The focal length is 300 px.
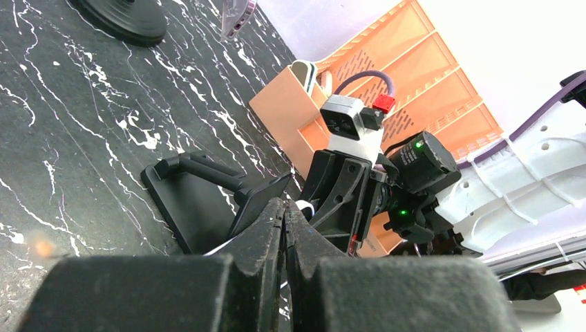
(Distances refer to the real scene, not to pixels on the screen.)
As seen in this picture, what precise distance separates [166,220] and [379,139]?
223mm

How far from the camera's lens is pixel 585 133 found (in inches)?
11.57

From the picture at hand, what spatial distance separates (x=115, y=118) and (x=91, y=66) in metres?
0.061

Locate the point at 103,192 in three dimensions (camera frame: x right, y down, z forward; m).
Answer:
(-0.149, 0.019, 0.239)

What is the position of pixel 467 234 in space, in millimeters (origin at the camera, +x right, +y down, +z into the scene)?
(263, 95, 432)

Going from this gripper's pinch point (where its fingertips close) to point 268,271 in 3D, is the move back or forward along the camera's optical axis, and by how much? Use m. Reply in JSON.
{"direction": "back", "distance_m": 0.075}

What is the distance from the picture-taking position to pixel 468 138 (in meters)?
0.633

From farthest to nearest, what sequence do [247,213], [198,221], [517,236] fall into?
[517,236], [198,221], [247,213]

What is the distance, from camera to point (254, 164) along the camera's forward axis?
0.406 m

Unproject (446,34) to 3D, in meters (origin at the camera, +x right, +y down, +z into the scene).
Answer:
(0.340, -0.287, 0.633)

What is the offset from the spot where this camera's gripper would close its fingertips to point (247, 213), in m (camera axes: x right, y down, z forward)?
(-0.029, 0.017, 0.082)

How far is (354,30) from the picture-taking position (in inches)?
27.73

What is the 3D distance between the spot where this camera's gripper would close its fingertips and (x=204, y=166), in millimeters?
143

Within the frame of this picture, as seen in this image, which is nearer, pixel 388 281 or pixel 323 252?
pixel 388 281

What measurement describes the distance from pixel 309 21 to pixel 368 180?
1.871 ft

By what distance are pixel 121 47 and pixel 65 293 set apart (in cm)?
37.5

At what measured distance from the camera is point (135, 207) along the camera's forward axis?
9.98 inches

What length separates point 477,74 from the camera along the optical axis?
0.637 m

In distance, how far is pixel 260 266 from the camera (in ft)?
0.219

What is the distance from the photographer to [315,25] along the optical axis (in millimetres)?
733

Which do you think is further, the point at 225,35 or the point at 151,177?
the point at 225,35

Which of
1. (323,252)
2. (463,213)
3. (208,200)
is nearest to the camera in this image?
(323,252)

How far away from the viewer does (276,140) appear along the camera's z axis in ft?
1.560

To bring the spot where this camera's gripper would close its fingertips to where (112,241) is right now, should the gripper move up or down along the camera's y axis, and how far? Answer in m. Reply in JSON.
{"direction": "down", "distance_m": 0.038}

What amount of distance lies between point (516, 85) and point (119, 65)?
728 mm

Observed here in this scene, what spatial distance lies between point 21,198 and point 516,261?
0.866m

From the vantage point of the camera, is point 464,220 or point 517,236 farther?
point 517,236
